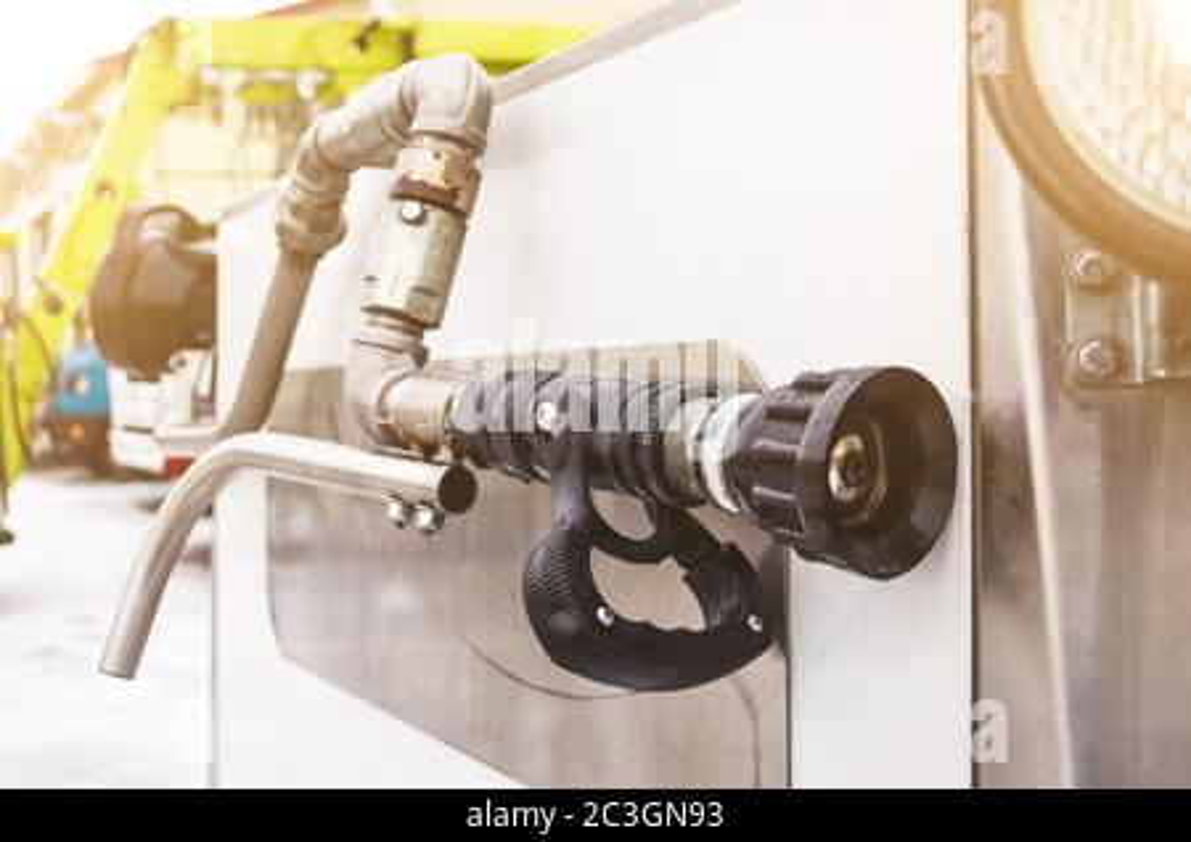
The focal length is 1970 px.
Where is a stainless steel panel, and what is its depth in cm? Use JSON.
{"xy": [488, 647], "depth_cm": 118.5}
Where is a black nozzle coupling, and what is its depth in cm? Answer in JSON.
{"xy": [745, 454], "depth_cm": 85.7}
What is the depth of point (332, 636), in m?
1.379
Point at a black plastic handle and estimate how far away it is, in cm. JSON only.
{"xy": [617, 634], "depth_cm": 88.7}
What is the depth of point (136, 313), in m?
1.679
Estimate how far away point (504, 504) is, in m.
1.160
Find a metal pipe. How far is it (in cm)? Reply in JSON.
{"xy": [271, 464], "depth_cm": 118.7}
